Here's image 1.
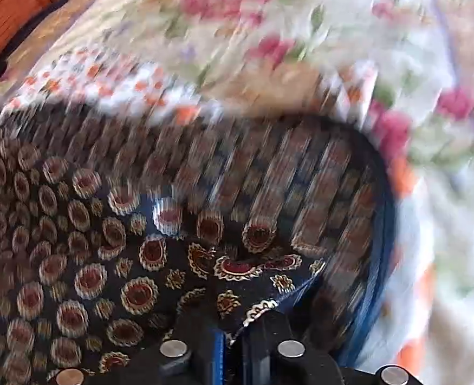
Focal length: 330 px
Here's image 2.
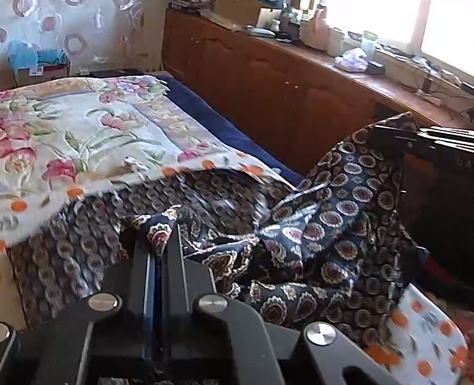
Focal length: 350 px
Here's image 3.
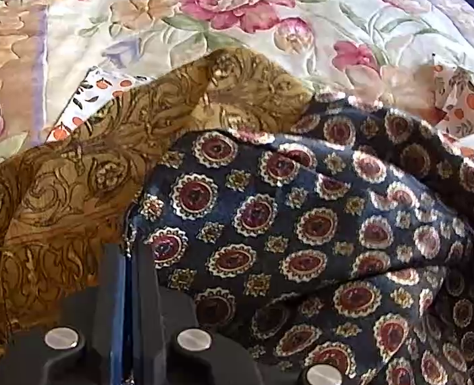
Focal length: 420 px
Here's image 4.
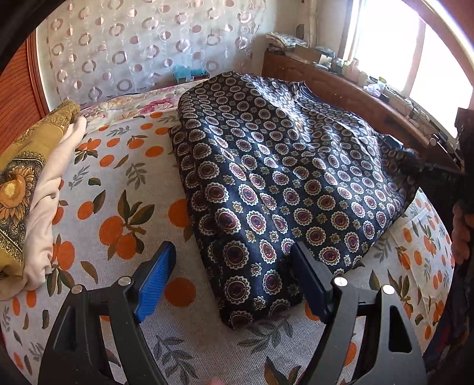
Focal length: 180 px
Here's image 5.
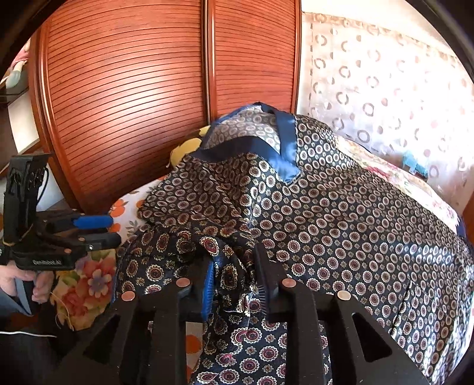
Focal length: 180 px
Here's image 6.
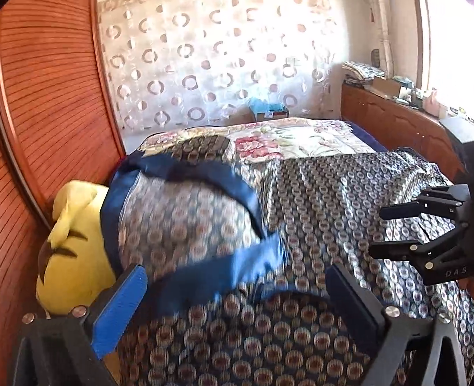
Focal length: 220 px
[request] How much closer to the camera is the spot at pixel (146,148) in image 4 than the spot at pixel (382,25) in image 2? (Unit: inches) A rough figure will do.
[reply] 55
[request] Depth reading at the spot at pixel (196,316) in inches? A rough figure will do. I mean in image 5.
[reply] 3
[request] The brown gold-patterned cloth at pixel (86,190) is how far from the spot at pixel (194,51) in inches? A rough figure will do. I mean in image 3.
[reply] 24
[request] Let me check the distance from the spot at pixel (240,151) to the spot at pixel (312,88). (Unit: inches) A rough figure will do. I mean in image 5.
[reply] 82
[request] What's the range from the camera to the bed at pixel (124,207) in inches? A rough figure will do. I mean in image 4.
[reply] 6
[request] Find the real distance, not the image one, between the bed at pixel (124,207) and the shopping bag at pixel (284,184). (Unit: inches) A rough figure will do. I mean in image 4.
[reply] 6
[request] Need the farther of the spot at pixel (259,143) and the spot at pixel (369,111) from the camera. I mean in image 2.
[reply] spot at pixel (259,143)
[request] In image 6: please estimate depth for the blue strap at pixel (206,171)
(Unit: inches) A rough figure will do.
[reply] 9
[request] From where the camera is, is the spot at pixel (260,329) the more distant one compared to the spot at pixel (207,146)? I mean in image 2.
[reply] No.
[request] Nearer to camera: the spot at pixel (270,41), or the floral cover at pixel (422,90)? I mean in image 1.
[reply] floral cover at pixel (422,90)
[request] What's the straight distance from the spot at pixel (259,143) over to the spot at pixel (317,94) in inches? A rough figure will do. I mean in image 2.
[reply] 17
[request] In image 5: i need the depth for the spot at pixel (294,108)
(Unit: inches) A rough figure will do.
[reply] 47
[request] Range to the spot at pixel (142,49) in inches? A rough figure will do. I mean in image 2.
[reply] 81
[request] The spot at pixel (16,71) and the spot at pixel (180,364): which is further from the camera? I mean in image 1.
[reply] spot at pixel (16,71)
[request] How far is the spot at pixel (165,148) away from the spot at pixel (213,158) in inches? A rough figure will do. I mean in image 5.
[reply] 21
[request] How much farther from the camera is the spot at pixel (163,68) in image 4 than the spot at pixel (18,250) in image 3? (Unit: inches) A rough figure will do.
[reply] 48
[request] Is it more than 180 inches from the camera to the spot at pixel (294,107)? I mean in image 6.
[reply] No.
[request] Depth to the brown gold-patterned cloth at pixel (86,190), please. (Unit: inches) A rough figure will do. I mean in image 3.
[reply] 7
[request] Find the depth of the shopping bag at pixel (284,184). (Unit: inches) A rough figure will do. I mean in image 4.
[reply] 6
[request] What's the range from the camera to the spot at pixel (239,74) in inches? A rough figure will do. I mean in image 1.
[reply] 23
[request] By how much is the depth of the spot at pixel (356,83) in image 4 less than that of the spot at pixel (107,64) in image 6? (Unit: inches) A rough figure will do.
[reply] 16
